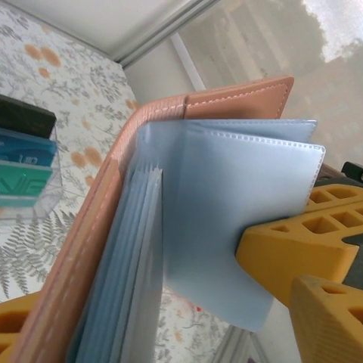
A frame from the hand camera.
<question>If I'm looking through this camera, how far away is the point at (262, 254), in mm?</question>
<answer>108</answer>
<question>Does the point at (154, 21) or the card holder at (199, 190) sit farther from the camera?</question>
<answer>point at (154, 21)</answer>
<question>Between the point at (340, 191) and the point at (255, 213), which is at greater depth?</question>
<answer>point at (340, 191)</answer>
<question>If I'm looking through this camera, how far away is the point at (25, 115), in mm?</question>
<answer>336</answer>
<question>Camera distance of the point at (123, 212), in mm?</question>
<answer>75</answer>
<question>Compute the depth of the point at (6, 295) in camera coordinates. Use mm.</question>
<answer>301</answer>
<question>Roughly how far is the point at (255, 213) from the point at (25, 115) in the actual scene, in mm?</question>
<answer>315</answer>
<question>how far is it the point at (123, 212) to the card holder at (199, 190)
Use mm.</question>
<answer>36</answer>
